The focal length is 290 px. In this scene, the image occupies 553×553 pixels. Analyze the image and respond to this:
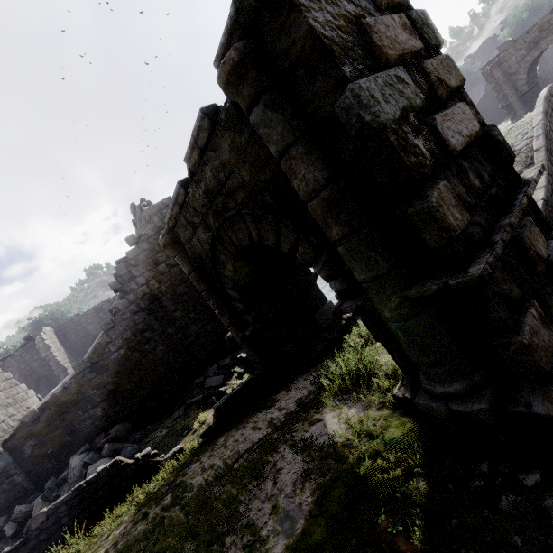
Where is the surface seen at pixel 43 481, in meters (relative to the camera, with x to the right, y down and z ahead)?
(-7.88, 6.93, 9.68)

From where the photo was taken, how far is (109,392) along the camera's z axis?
11.0 metres

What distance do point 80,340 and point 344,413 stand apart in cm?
2977

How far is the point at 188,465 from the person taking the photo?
6.05m

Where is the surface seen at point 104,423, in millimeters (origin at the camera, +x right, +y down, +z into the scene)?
(-6421, 5478, 10681)

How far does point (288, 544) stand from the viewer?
3322 millimetres

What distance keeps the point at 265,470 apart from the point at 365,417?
6.09 ft

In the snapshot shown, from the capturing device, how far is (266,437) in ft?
17.4

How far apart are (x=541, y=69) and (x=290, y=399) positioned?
4965 centimetres

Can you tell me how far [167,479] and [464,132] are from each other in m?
7.96

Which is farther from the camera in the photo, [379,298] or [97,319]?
[97,319]

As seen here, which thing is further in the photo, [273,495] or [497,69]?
[497,69]

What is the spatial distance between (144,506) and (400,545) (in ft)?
15.5

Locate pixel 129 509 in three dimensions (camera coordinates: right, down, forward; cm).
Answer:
(-292, 461, 567)

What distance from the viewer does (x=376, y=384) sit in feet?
18.2

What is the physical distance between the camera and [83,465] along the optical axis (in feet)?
29.5

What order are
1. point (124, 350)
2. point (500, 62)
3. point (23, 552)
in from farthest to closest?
point (500, 62) → point (124, 350) → point (23, 552)

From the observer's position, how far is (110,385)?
1101cm

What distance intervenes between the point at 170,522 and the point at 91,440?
7.77 meters

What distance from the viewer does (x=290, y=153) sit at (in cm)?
344

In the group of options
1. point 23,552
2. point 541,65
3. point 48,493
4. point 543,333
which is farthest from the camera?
point 541,65

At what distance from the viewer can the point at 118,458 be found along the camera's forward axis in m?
6.46

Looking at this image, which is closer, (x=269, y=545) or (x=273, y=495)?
(x=269, y=545)
